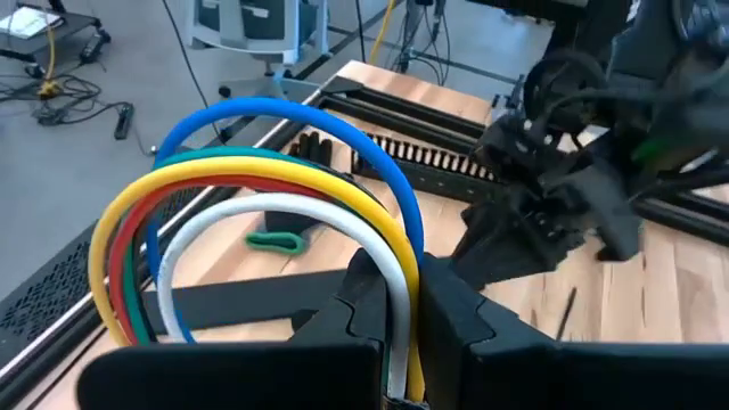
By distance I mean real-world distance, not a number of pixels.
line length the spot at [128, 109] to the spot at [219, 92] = 50 cm
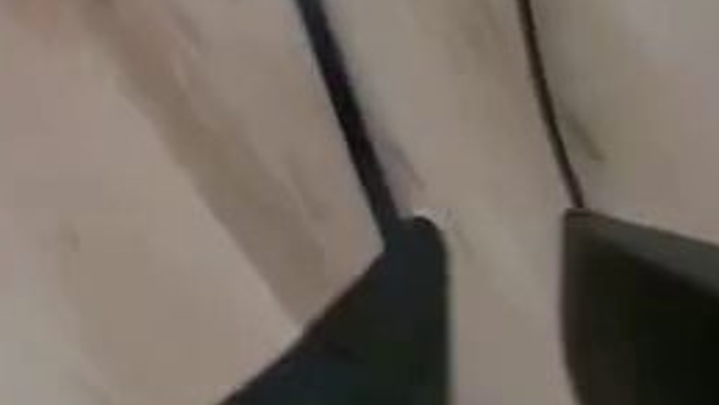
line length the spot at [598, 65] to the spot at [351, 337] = 10 cm
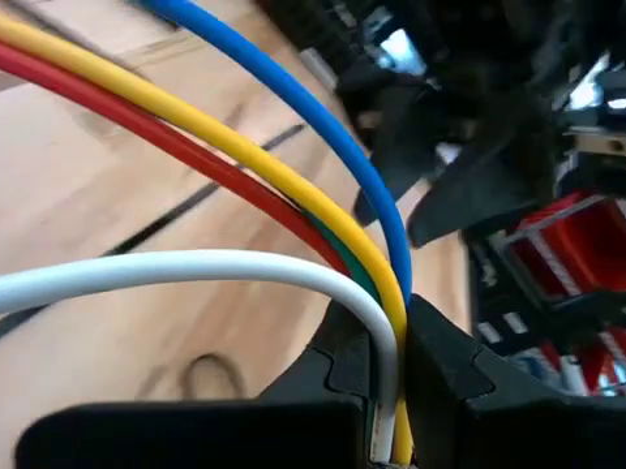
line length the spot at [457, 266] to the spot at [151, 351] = 40 cm
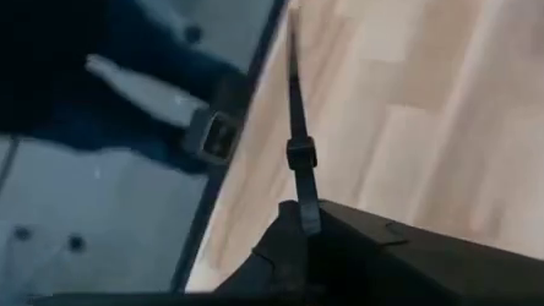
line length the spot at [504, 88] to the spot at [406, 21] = 10 cm
